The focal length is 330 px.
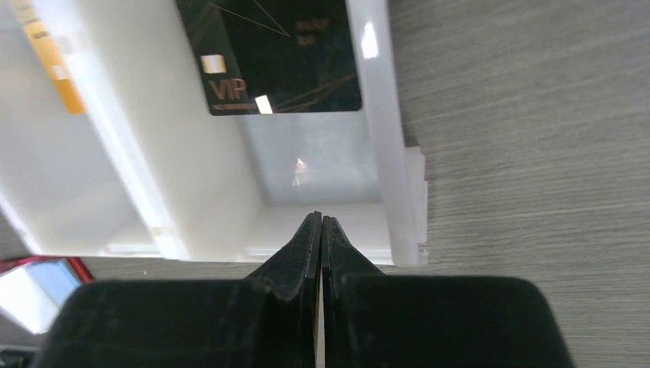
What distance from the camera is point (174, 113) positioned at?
16.4 cm

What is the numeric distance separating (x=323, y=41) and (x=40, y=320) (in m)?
0.498

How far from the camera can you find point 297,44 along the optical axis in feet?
0.495

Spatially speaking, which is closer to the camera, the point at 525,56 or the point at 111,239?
the point at 525,56

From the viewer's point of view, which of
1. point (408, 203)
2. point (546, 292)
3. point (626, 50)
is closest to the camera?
point (408, 203)

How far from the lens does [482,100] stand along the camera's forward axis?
0.166 meters

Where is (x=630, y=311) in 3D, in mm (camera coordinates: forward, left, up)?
(197, -182, -76)

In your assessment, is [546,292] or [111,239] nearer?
[546,292]

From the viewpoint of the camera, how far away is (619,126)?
0.506 ft

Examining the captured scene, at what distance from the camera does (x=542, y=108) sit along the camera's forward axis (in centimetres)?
16.0

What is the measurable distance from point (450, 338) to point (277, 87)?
153 mm

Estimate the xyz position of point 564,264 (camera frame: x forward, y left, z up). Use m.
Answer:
(0.195, -0.141, -0.047)

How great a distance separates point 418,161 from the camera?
0.610 ft

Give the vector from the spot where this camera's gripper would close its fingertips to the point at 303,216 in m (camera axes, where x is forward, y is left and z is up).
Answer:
(0.071, 0.013, -0.004)

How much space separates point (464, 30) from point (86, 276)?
0.421 m

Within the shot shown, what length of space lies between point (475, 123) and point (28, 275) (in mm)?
493

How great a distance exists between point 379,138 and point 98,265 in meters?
0.367

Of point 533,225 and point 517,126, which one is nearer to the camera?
point 517,126

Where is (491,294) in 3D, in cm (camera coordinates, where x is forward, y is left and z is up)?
(3.3, -1.6, -1.1)

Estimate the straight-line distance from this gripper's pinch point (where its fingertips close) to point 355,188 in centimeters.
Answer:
6.4

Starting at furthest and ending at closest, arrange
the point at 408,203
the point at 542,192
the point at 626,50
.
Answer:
the point at 542,192 > the point at 626,50 > the point at 408,203

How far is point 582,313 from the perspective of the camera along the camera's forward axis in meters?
0.207

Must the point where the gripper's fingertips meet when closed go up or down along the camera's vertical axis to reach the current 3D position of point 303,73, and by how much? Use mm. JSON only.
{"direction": "up", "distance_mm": 70}

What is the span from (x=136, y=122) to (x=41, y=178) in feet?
0.428

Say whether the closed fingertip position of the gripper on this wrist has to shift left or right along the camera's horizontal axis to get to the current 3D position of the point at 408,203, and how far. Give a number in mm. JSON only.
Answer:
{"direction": "right", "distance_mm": 32}

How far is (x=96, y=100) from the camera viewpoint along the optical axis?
0.446ft

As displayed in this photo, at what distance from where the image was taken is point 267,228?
21.8cm
